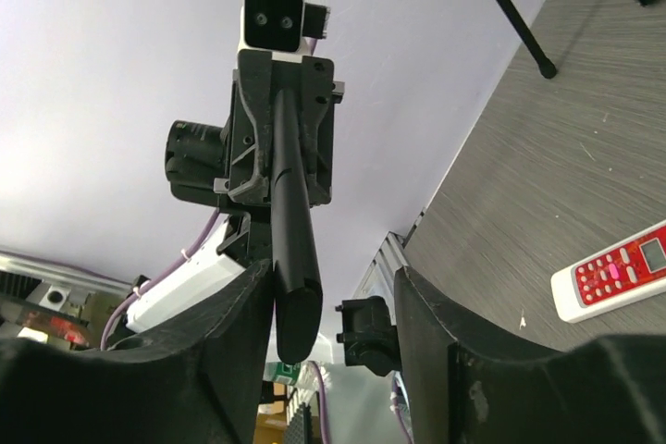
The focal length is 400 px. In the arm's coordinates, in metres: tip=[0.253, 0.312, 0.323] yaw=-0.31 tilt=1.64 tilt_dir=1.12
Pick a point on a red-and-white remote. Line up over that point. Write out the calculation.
Red-and-white remote: pixel (660, 259)
Going straight down, the gripper lands at: (335, 268)
Error right in the picture ≈ 0.009 m
Error up in the picture ≈ 0.126 m
Picture right, in the arm's axes = (cos(yaw), sin(yaw)) = (cos(-0.31), sin(-0.31)) = (0.952, -0.305)
Picture up, in the arm's axes = (-sin(yaw), cos(yaw)) = (0.305, 0.952)
Move = error right × picture right + error up × picture up = 0.009 × (0.952, -0.305) + 0.126 × (0.305, 0.952) = (0.047, 0.117) m
Goal = tip + move = (0.253, 0.312) + (0.047, 0.117) = (0.300, 0.429) m
Length of the move = √(0.047² + 0.117²) = 0.126 m
Lined up before the move (within 0.02 m)? 0.126 ≥ 0.02, so no
